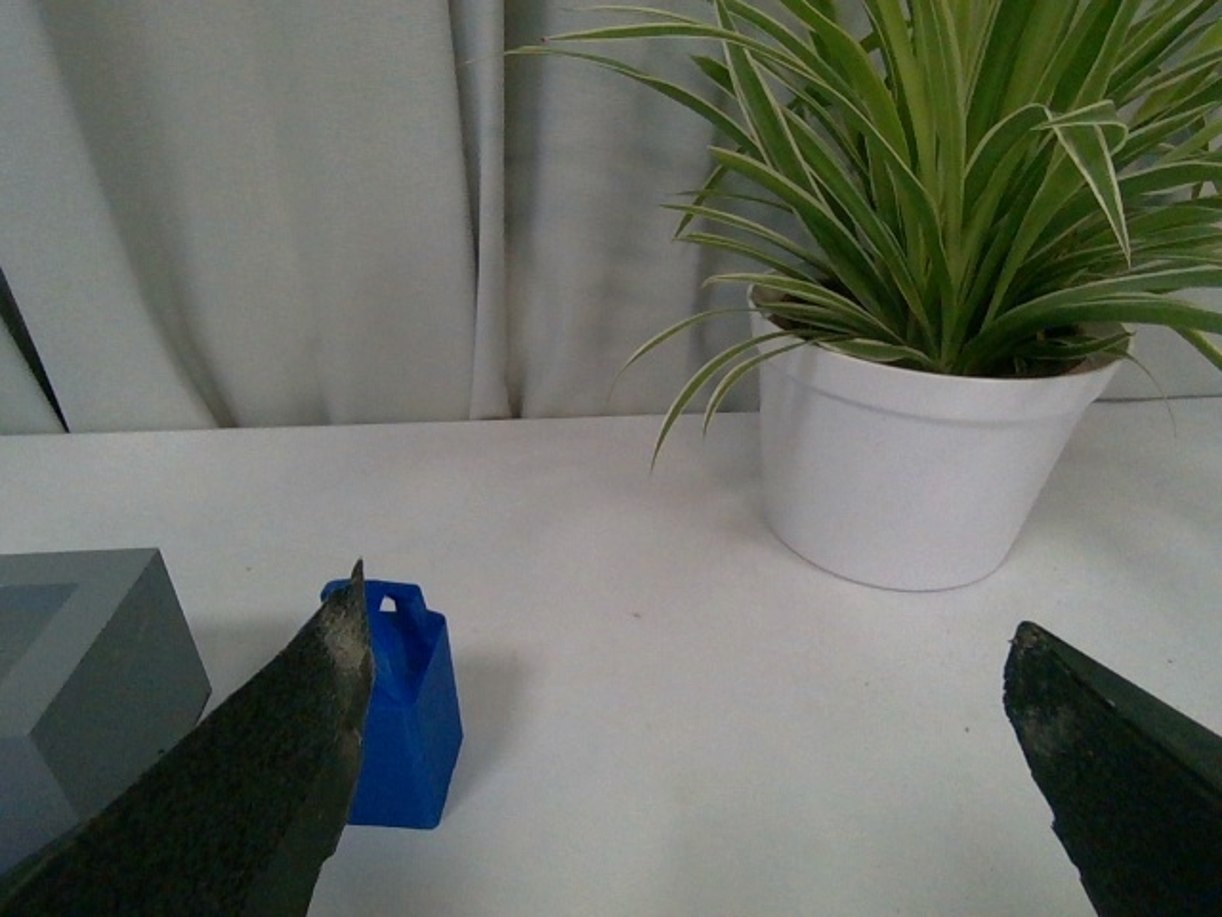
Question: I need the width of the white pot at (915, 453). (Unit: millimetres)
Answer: 143 millimetres

